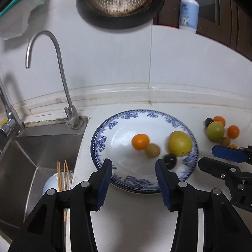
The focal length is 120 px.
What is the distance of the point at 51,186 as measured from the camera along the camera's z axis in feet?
0.947

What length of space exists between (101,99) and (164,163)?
1.016 feet

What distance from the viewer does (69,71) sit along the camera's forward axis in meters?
0.311

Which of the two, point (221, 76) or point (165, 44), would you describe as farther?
point (221, 76)

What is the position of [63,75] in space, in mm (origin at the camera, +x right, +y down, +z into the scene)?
(-145, -117, 232)

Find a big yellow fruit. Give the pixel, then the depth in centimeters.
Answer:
[180, 143], 18.6 centimeters

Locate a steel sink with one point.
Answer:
(28, 155)

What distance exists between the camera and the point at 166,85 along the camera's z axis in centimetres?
35.3

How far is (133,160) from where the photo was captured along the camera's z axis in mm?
210

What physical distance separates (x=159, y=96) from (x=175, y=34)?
21.0 cm

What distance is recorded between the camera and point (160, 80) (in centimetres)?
34.3

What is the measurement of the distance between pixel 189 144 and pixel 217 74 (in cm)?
33.6

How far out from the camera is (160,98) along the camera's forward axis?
369mm

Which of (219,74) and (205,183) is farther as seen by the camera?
(219,74)

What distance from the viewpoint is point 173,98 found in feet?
1.211

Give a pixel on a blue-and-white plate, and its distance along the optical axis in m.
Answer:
(104,133), 0.257 m

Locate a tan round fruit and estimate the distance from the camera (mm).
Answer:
[152, 150], 207 mm

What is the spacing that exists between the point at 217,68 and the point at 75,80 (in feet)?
1.595

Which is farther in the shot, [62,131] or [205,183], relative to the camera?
[62,131]

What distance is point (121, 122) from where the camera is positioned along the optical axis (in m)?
0.288

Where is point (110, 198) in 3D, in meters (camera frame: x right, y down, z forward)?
(-0.026, 0.111, 0.159)

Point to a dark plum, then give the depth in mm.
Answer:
(170,161), 185 mm
